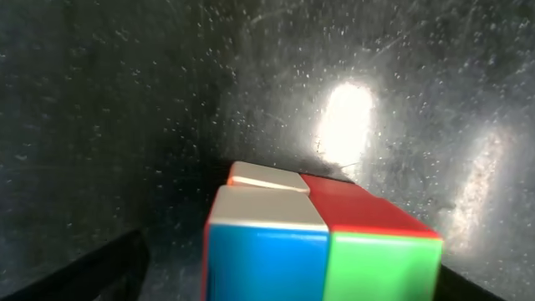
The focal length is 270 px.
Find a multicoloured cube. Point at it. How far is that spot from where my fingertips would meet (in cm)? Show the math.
Where the fingertips would meet: pixel (267, 237), depth ≈ 9.9 cm
Multicoloured cube: pixel (311, 241), depth ≈ 5.6 cm
Forward = object depth − fingertip depth = 5.6 − 9.9 = -4.3 cm
Right of the fingertips ≈ 0.9 cm
Down from the fingertips ≈ -1.2 cm
Total distance = √(forward² + right² + down²) = √((-4.3)² + 0.9² + (-1.2)²) = 4.6 cm
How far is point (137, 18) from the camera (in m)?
0.096
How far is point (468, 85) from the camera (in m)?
0.107
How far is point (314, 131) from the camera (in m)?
0.106
